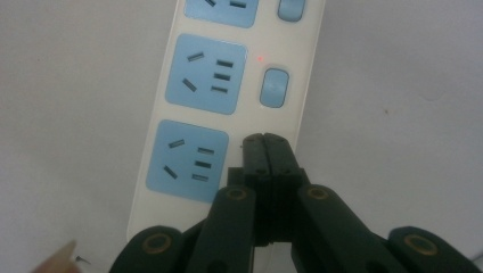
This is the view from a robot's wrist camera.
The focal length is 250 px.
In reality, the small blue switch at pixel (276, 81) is 1cm wide.
